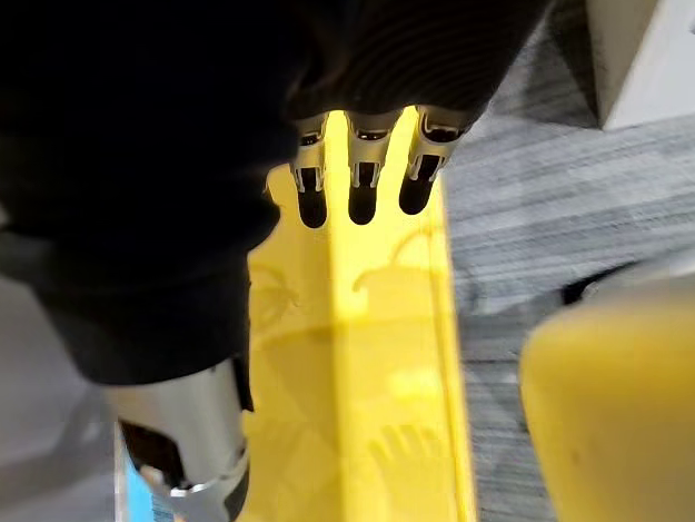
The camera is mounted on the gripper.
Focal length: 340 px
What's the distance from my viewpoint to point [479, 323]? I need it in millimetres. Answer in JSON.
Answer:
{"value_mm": 541}
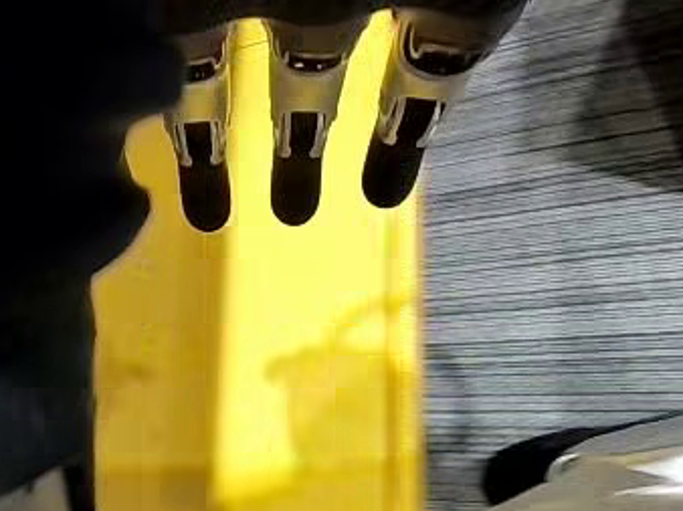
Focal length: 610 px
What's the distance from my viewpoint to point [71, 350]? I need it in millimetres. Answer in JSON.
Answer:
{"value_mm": 58}
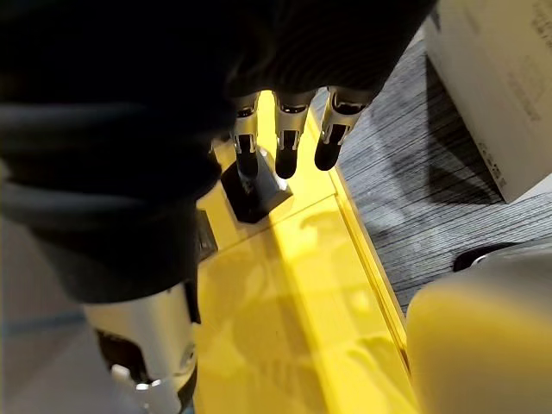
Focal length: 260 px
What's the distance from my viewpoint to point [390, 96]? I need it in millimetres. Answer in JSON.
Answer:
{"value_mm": 565}
